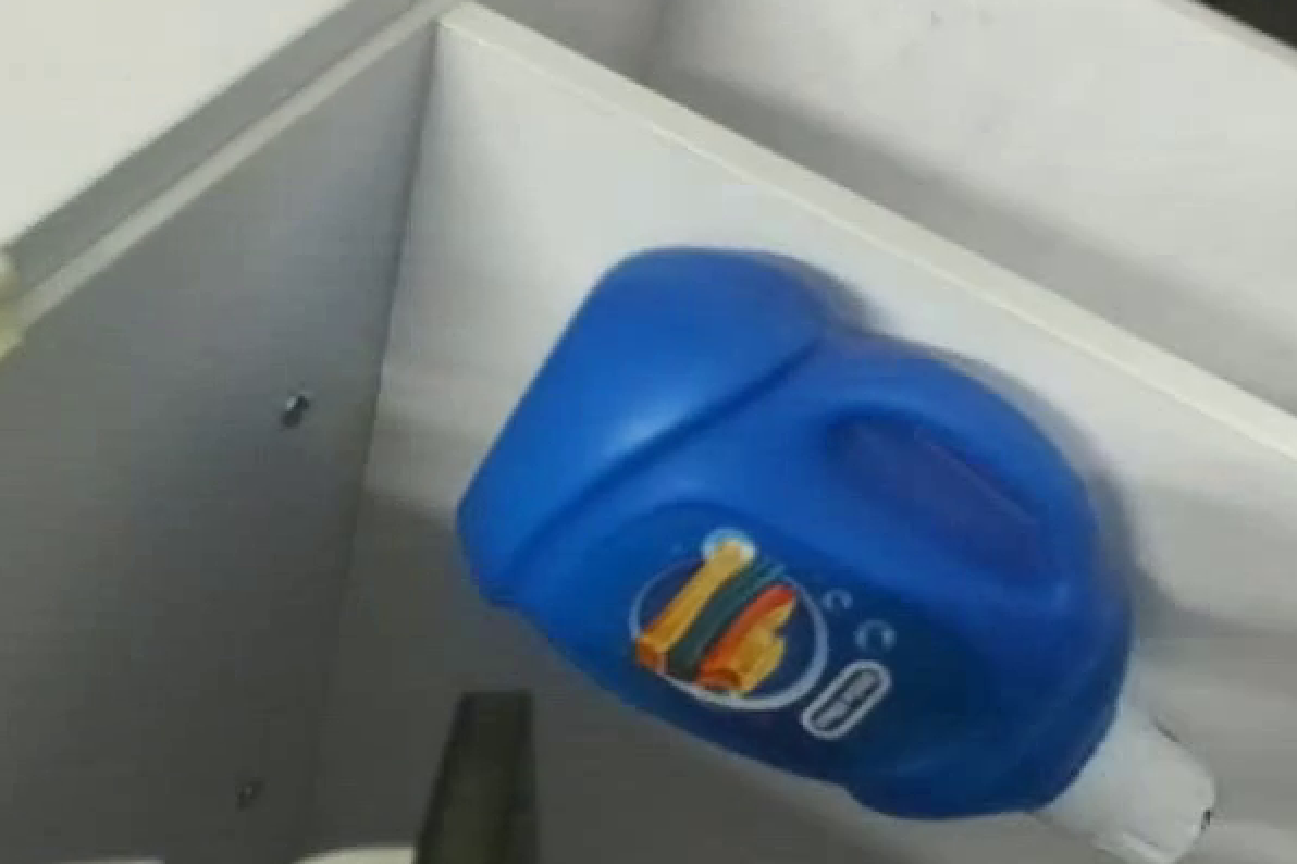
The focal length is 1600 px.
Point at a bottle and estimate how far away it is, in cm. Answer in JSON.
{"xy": [819, 545], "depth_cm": 22.8}
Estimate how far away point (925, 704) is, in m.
0.239
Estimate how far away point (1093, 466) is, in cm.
25.0
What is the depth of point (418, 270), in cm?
28.8
